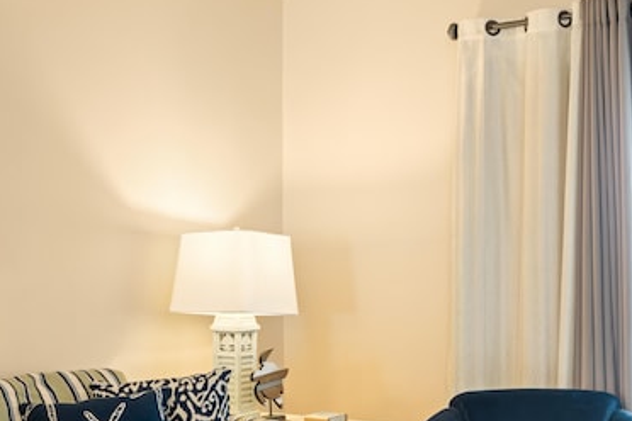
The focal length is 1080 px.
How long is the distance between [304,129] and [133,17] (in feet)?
3.27

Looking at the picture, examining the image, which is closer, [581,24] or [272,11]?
[581,24]

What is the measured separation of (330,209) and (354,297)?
1.33ft

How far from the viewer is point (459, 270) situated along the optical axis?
13.6 feet

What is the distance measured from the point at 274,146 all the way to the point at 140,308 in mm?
1089

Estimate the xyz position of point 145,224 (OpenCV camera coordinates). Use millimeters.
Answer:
(-662, 57, 4194)

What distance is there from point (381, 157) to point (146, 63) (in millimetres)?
1064

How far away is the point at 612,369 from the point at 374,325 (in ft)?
3.76

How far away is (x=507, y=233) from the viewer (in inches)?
162

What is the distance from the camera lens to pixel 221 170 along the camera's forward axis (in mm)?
4565

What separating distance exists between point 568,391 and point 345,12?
1.97m

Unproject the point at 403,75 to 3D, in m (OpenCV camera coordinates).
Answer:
(0.37, -0.56, 4.56)

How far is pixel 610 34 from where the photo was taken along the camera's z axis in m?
3.85

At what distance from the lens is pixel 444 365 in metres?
4.39

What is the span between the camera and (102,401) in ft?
10.7

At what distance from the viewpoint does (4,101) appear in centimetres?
366

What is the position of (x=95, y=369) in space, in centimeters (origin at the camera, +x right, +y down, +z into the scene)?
(-81, 58, 395)

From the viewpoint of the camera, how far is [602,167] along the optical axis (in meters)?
3.82

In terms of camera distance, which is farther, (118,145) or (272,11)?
(272,11)

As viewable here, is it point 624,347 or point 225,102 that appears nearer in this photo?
point 624,347

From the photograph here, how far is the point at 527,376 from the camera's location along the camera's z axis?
399 cm
